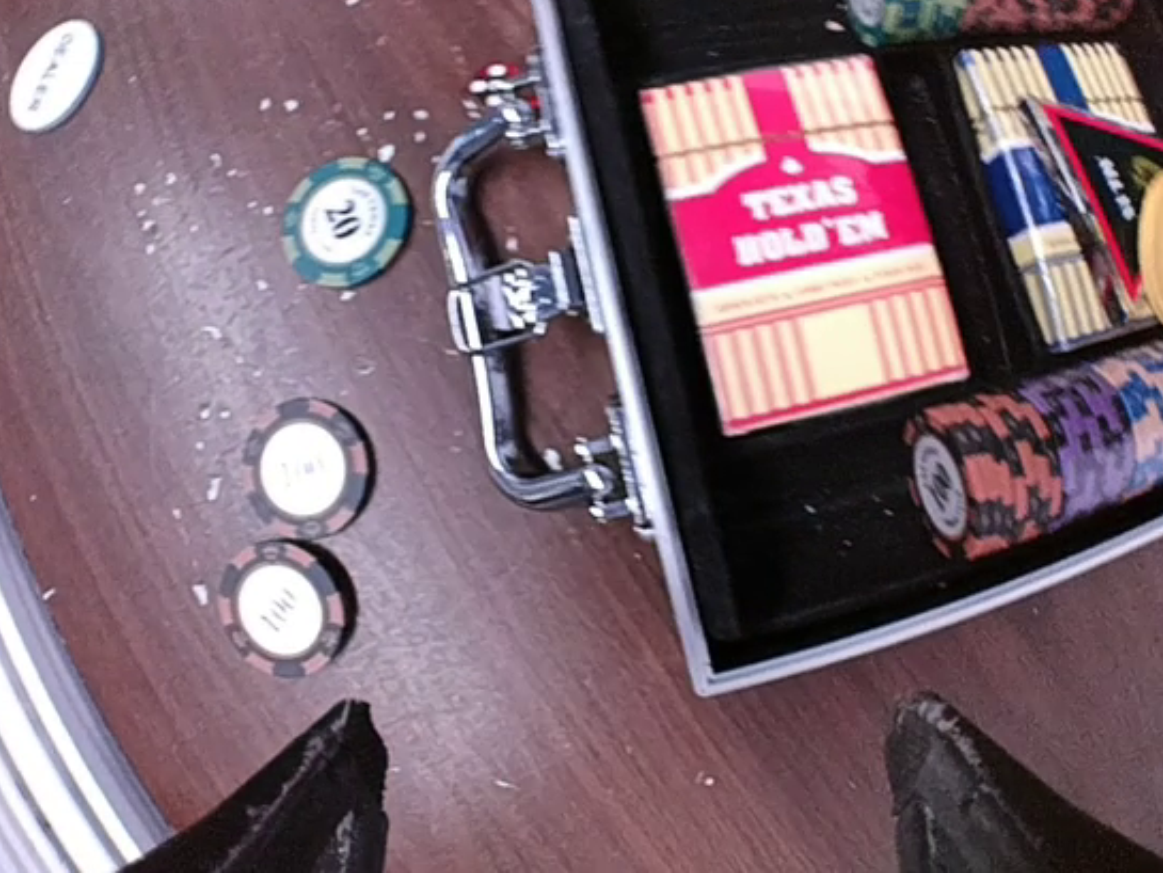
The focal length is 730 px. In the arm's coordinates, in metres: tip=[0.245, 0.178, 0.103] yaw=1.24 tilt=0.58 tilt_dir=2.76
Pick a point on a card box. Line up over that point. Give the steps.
Card box: at (799, 244)
Spot straight below the gripper: (628, 618)
Gap right in the picture ≈ 0.043 m
Gap up in the picture ≈ 0.094 m
Picture right, in the arm's axes = (cos(yaw), sin(yaw)) = (cos(1.24), sin(1.24)) = (0.325, 0.946)
Picture up, in the arm's axes = (-sin(yaw), cos(yaw)) = (-0.946, 0.325)
Move = gap right · picture right + gap up · picture up = 0.043 · (0.325, 0.946) + 0.094 · (-0.946, 0.325) = (-0.075, 0.071) m
Target = tip + move = (0.245, 0.178) + (-0.075, 0.071) = (0.170, 0.249) m
Length of the move = √((-0.075)² + 0.071²) = 0.103 m
Lined up already (within 0.02 m)? 0.103 ≥ 0.02, so no
